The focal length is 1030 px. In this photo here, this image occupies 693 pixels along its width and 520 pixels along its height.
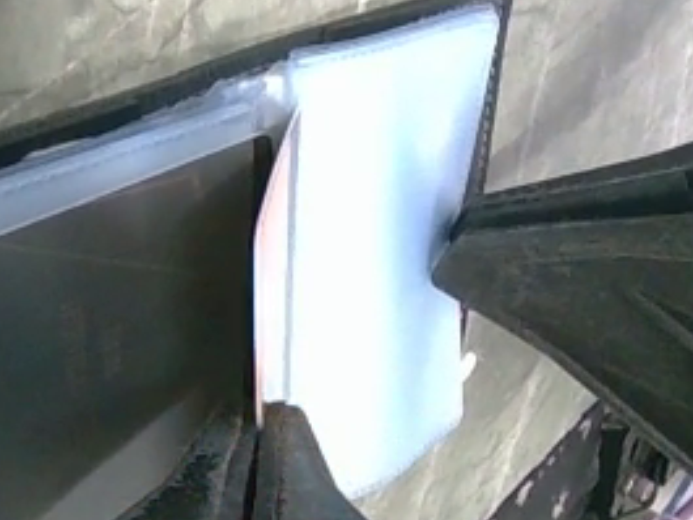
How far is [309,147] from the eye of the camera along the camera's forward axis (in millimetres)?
171

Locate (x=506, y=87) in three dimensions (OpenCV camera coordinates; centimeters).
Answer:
(3.5, -3.8, 22.8)

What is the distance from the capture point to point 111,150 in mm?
137

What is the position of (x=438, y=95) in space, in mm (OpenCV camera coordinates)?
(17, -30, 193)

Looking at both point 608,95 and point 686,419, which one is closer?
point 686,419

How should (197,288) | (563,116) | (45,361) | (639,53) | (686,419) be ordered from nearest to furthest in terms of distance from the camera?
(45,361)
(197,288)
(686,419)
(563,116)
(639,53)

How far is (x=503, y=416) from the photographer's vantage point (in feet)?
0.969

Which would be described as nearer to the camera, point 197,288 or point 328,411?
point 197,288

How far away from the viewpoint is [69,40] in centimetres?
13.1

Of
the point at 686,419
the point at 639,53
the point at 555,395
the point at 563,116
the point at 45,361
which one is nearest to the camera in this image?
the point at 45,361

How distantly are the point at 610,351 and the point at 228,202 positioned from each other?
8.6 cm

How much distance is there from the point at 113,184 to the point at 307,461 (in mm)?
48

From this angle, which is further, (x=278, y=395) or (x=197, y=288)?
(x=278, y=395)

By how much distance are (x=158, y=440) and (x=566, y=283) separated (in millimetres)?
82

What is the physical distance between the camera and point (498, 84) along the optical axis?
0.729 feet

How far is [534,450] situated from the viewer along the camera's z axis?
0.330m

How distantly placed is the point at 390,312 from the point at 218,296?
1.99 inches

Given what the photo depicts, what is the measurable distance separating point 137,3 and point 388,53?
54 millimetres

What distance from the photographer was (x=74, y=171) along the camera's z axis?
0.132 m

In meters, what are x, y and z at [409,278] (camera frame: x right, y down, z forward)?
(0.012, 0.004, 0.206)

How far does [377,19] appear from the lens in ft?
0.581

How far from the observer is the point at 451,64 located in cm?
19.3

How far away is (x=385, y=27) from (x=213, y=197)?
0.157 ft
